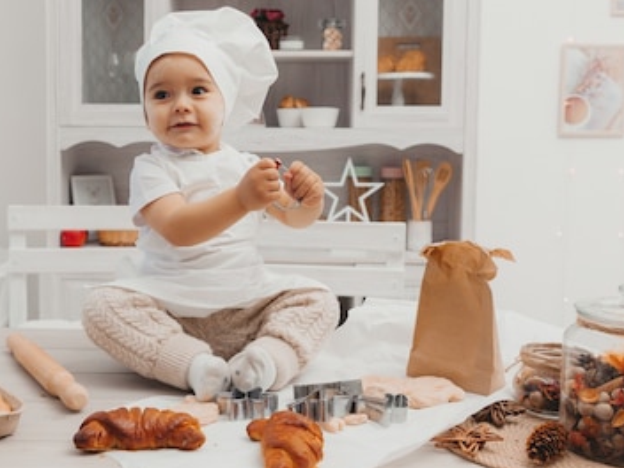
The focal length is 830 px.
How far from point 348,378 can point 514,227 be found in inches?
78.5

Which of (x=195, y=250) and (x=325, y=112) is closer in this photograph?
(x=195, y=250)

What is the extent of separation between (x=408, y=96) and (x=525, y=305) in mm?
929

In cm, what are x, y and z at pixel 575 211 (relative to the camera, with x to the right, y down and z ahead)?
(91, -8, 297)

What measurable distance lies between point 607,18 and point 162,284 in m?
2.29

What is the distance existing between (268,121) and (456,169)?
646 mm

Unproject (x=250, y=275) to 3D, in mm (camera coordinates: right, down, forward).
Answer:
(-86, 58, 1165)

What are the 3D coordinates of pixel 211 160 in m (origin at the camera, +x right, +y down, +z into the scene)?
(-0.15, -0.11, 1.20)

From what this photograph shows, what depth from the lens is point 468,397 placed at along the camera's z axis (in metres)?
1.02

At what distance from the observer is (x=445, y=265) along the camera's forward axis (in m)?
1.07

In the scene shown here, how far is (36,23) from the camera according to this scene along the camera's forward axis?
2.80 m

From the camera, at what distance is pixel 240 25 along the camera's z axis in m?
1.23

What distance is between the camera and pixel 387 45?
2536 millimetres

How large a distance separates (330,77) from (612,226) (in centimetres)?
112

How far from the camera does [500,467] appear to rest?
83 centimetres

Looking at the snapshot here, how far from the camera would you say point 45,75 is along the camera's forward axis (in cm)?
271

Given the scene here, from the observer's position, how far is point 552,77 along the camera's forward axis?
2.91 metres

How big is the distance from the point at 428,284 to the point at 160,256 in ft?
1.22

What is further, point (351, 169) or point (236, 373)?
point (351, 169)

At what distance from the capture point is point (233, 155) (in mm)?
1225

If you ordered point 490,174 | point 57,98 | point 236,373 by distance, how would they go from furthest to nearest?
point 490,174 → point 57,98 → point 236,373

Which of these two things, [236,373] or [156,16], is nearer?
[236,373]

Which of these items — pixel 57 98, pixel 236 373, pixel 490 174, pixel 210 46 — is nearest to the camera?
pixel 236 373
